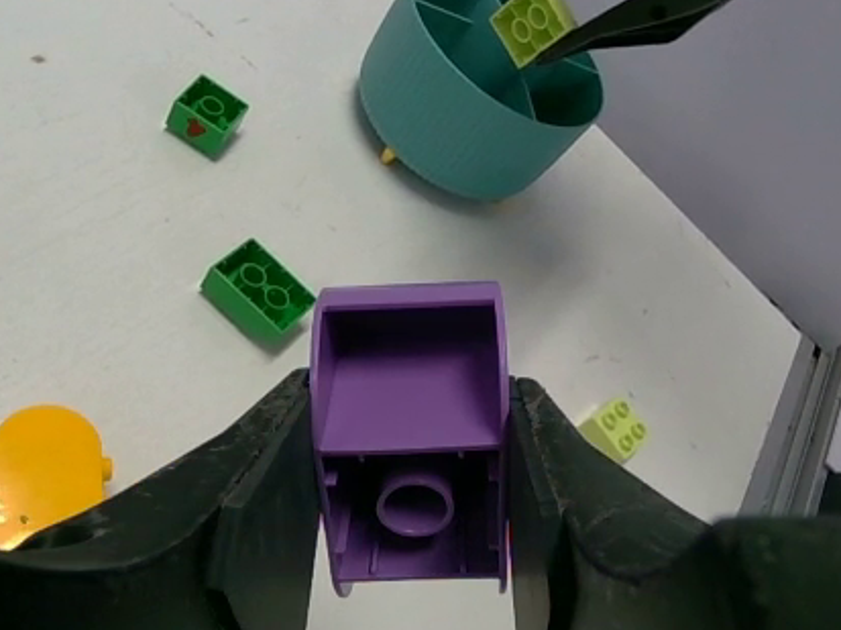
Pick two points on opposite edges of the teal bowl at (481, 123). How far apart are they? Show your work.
True size ~ 13.8 cm
Edges: (391, 4), (551, 164)
Size in the image = sqrt((551 - 391)**2 + (164 - 4)**2) = 226 px
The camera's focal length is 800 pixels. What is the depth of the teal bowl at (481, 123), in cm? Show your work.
Distance from the camera = focal length * true size / size in the image = 800 * 13.8 / 226 = 48.8 cm
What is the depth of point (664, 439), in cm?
53.0
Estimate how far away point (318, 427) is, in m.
0.13
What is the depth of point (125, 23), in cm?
47.0
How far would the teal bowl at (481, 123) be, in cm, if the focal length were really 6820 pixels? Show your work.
Distance from the camera = focal length * true size / size in the image = 6820 * 13.8 / 226 = 416.4 cm
